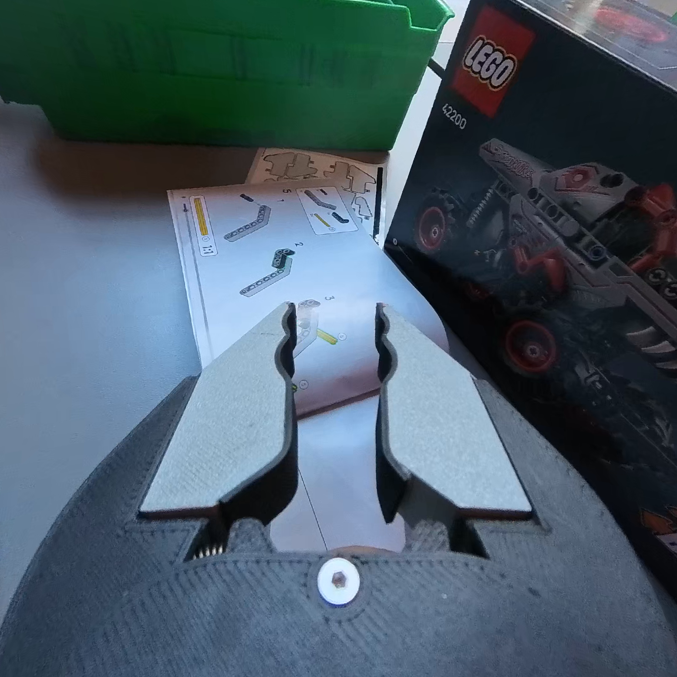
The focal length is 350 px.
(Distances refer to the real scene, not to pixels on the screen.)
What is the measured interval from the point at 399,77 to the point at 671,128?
8.42 inches

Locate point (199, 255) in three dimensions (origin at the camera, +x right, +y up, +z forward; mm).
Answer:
(-87, 52, 219)

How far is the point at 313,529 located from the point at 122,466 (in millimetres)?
102

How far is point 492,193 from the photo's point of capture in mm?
165

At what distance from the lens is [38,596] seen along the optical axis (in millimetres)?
51

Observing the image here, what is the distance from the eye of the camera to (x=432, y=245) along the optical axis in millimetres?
211

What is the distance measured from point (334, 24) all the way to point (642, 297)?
0.792ft

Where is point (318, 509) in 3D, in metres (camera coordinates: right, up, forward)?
(-0.009, -0.075, 0.153)

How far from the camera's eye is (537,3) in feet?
0.433

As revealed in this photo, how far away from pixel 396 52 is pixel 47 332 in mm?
285

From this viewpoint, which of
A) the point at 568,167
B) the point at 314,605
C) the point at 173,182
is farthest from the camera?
the point at 173,182

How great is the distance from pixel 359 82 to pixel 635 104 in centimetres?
20.8

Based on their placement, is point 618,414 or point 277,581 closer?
point 277,581

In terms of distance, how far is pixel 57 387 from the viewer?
6.54 inches

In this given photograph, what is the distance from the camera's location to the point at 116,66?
0.224 m

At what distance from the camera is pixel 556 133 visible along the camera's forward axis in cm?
13.4

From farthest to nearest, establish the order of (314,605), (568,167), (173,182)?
(173,182) > (568,167) > (314,605)

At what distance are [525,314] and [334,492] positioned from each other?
12.4cm

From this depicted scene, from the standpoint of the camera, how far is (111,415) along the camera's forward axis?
16.3 centimetres

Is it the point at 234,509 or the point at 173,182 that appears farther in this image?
the point at 173,182

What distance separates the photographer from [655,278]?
12.3 cm

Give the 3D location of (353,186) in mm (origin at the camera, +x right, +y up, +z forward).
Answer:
(12, 124, 288)

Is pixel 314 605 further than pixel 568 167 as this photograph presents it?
No
